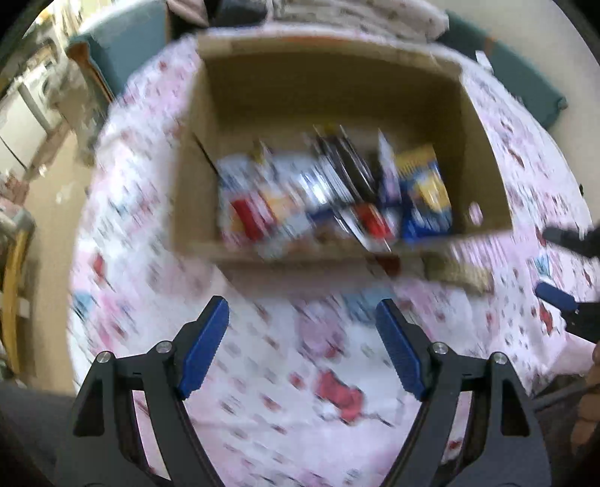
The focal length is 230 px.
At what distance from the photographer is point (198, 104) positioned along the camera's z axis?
15.6cm

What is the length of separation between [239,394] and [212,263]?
0.13 m

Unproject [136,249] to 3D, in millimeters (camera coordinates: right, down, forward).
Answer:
(-179, 10, 204)

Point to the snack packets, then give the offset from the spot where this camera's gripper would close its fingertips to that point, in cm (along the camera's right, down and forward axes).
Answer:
(330, 195), offset (2.7, -7.6, 7.9)

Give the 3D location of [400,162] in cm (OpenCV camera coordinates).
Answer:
(11.0, -8.7, 23.1)

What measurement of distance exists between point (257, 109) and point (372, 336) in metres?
0.27

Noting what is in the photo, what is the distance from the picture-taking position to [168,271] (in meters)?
0.20

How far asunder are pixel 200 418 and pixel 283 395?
0.08m

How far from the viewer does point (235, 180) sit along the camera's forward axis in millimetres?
218

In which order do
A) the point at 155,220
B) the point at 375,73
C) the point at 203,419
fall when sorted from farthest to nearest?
1. the point at 155,220
2. the point at 375,73
3. the point at 203,419

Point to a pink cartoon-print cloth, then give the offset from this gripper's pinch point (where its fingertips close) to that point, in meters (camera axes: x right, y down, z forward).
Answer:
(300, 375), offset (-0.001, 0.082, 0.045)

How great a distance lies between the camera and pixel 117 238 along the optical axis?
0.684 feet

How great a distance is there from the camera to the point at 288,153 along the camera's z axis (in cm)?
23.9

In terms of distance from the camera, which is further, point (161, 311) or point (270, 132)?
point (270, 132)

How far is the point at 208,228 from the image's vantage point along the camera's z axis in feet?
0.62

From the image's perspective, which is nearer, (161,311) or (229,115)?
(161,311)

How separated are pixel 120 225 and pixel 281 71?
25.1cm

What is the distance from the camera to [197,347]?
2.85 inches

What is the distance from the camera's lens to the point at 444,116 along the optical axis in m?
0.21
